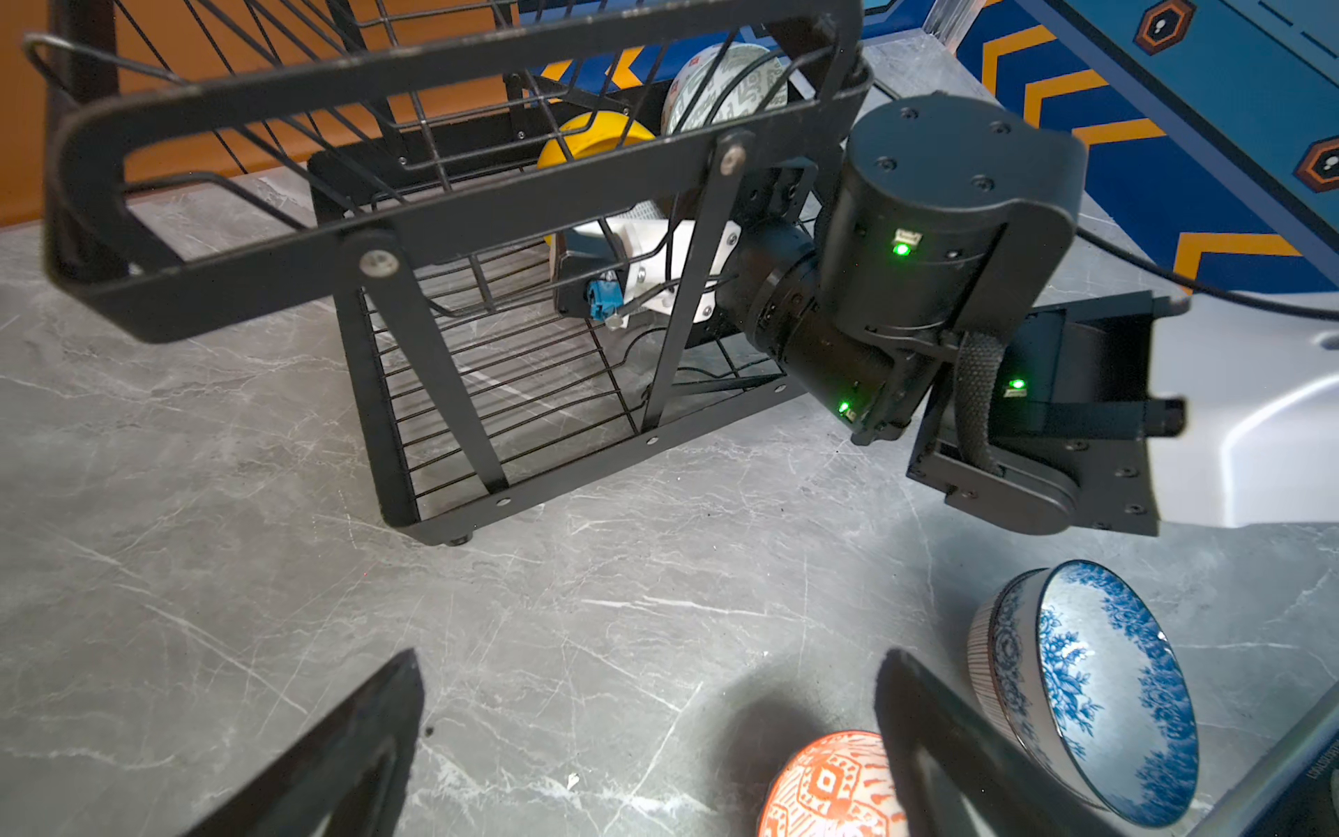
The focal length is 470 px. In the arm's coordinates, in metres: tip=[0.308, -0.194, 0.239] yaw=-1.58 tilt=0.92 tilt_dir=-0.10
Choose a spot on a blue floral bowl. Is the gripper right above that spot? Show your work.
Blue floral bowl: pixel (1076, 672)
Going straight down, the gripper lands at: (608, 662)
Offset right in the image ~ 0.294 m
Offset up in the image ~ -0.009 m
Image right, in the arm's axes = (cos(yaw), sin(yaw)) = (cos(-1.58), sin(-1.58)) = (-0.009, -1.000)
Image up, in the arm's axes = (-sin(yaw), cos(yaw)) = (1.000, -0.009)
Move = offset right * image right + offset up * image up = 0.294 * (-0.009, -1.000) + (-0.009) * (1.000, -0.009) = (-0.012, -0.294) m
Target = tip + move = (0.308, -0.194) + (-0.012, -0.294) = (0.296, -0.488) m
Length of the move = sqrt((-0.012)**2 + (-0.294)**2) = 0.294 m
Lined up (within 0.02 m)? 0.294 >= 0.02, so no
